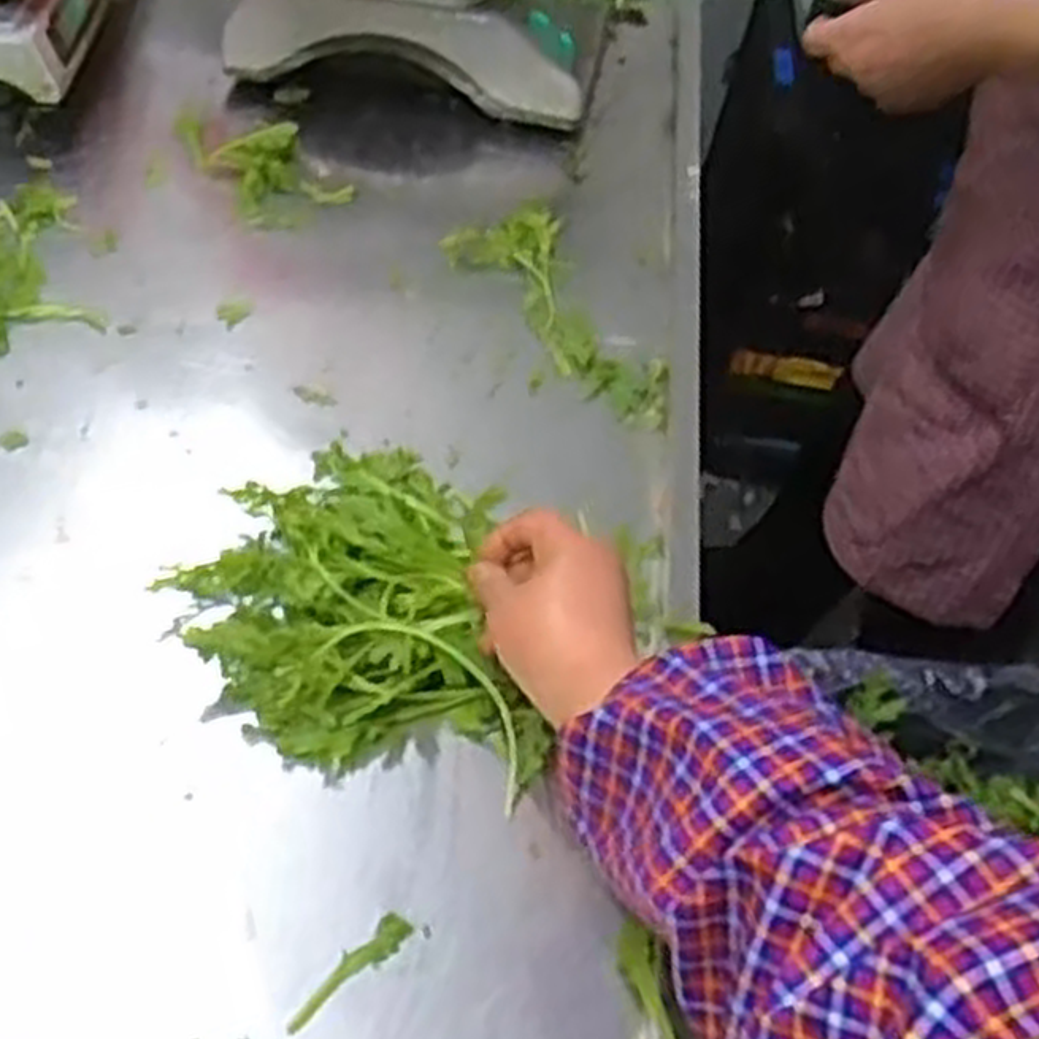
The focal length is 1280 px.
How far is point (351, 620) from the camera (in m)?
0.654
